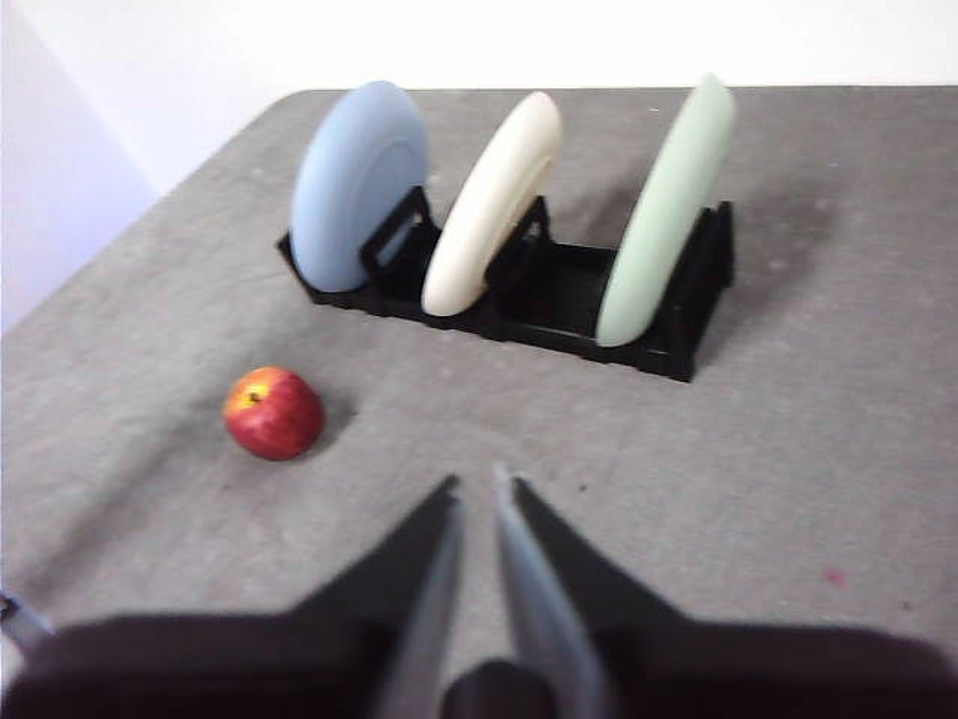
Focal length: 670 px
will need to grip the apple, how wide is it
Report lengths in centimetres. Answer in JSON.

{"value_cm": 7.7}

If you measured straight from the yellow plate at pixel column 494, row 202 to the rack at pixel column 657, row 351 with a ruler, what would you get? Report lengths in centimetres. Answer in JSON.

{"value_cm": 16.0}

